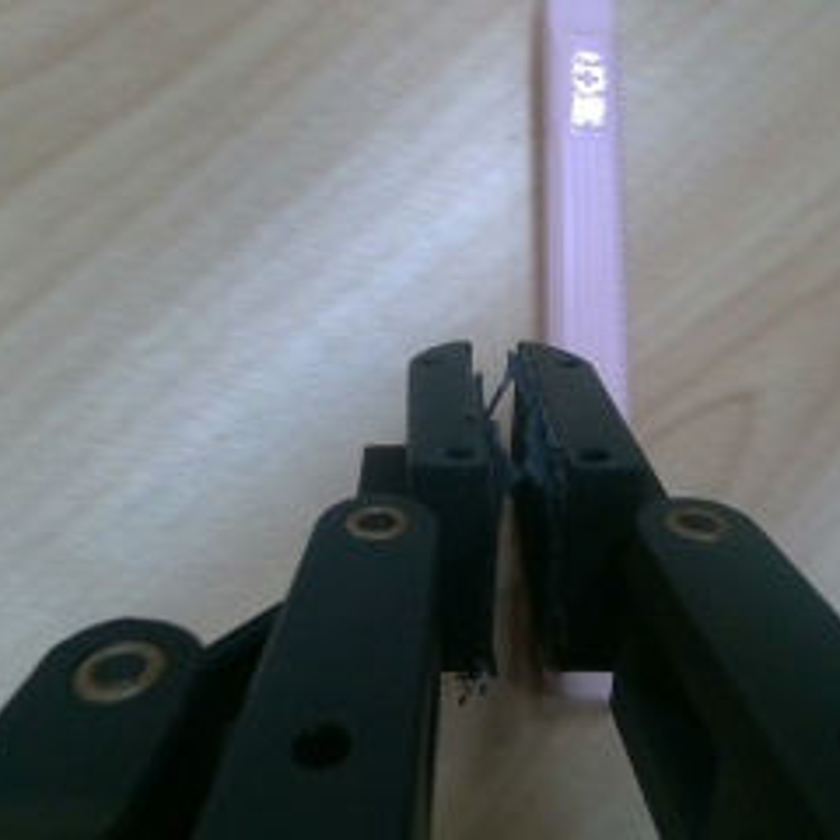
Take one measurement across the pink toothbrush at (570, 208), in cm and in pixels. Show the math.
Real size: about 1.4 cm
Opposite edges: (540, 209), (620, 207)
Apparent size = sqrt((620 - 540)^2 + (209 - 207)^2) = 80 px
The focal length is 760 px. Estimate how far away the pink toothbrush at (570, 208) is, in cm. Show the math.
Distance = focal length * real size / apparent size = 760 * 1.4 / 80 = 13.3 cm
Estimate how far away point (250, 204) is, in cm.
12.0
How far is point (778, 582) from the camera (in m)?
0.066
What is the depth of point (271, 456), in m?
0.113
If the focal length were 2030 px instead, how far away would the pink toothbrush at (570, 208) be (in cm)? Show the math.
Distance = focal length * real size / apparent size = 2030 * 1.4 / 80 = 35.5 cm
